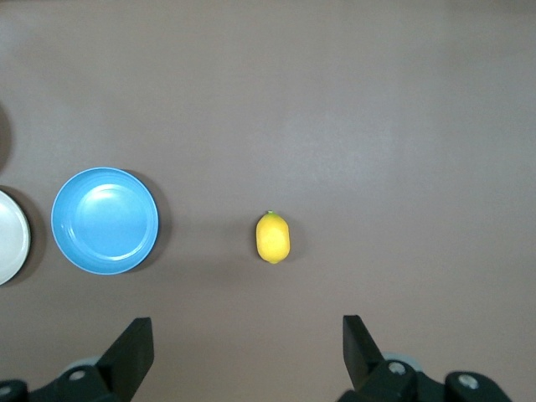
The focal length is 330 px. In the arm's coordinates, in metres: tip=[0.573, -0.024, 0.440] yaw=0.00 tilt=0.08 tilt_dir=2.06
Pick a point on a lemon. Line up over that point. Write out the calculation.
Lemon: pixel (274, 237)
Spot straight below the gripper: (270, 227)
Offset right in the image ≈ 0.006 m
Offset up in the image ≈ -0.016 m
Image right, in the arm's axes = (cos(yaw), sin(yaw)) = (cos(0.00), sin(0.00)) = (1.000, 0.000)
Image up, in the arm's axes = (-sin(yaw), cos(yaw)) = (0.000, 1.000)
Move = offset right × image right + offset up × image up = 0.006 × (1.000, 0.000) + (-0.016) × (0.000, 1.000) = (0.006, -0.016) m
New position = tip + move = (0.573, -0.024) + (0.006, -0.016) = (0.579, -0.040) m
Length of the move = √(0.006² + (-0.016)²) = 0.017 m
Lined up before moving (within 0.02 m)? 0.017 < 0.02, so yes
